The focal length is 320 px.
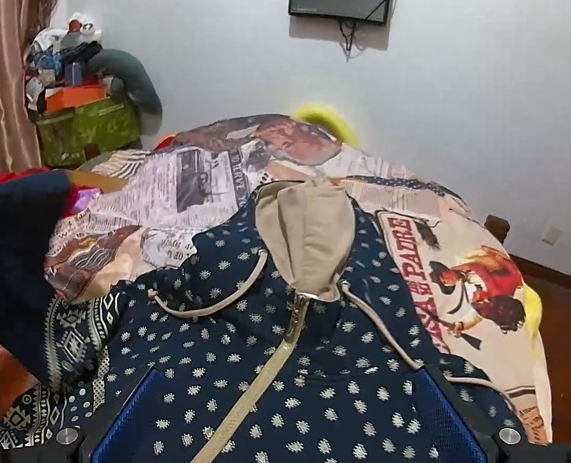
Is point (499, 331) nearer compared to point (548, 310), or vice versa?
point (499, 331)

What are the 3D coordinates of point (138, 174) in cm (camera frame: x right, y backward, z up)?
(-31.2, -63.4, 13.0)

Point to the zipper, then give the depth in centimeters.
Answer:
(230, 420), 22.8 centimeters

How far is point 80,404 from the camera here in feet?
0.798

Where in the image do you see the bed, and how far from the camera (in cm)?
(467,289), 37.8 cm

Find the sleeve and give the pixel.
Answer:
[15,267]

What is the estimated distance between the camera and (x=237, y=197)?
0.578m

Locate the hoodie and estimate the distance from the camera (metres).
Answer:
(283, 410), 0.236 metres

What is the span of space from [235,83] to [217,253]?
1323 millimetres

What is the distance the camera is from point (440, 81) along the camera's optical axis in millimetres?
1132

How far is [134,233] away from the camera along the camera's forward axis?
43.9cm

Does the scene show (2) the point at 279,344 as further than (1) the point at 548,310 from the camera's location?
No

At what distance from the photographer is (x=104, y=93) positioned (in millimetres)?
1339

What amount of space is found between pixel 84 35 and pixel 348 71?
1.302 meters

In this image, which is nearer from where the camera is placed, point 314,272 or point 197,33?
point 314,272

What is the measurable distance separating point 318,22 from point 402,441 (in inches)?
56.38

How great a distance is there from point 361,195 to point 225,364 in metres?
0.403

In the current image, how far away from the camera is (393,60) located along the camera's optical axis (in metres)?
1.158

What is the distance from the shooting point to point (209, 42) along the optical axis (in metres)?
1.334

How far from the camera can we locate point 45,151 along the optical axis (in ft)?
4.483

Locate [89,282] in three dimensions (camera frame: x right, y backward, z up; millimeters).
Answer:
(-273, -386, -62)
